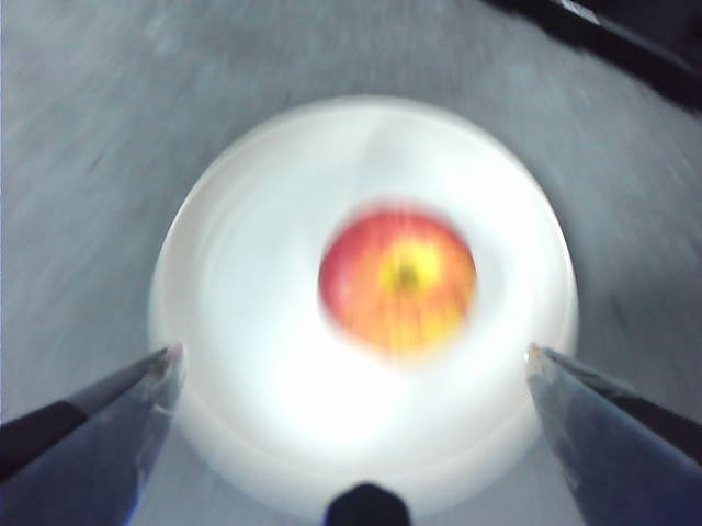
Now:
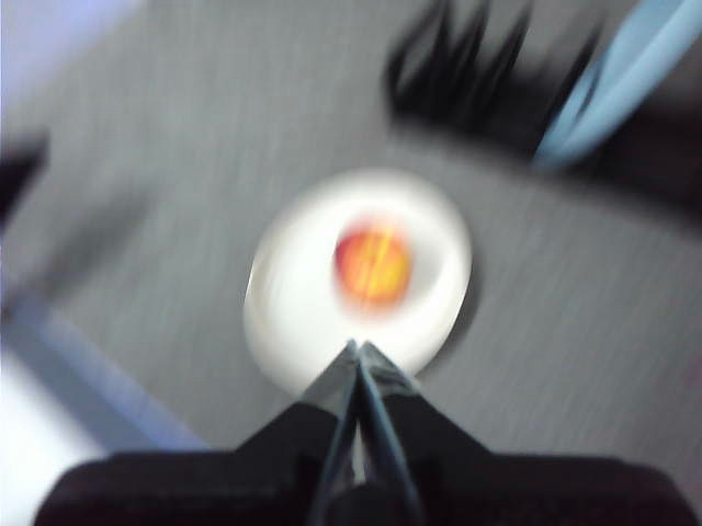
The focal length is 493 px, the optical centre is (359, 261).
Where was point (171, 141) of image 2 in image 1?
out of view
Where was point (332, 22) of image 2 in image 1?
out of view
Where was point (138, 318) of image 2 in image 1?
out of view
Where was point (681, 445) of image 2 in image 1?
out of view
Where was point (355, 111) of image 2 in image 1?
out of view
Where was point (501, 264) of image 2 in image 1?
[629, 281]
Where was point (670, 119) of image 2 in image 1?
out of view
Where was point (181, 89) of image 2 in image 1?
out of view
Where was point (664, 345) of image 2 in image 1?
out of view
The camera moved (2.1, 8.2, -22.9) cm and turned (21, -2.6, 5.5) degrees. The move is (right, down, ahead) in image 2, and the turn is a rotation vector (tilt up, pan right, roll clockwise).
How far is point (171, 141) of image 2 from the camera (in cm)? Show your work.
In image 1: out of view, so can't triangulate
Estimated depth: about 65.5 cm
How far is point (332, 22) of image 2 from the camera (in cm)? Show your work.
In image 1: out of view, so can't triangulate
Estimated depth: about 73.5 cm
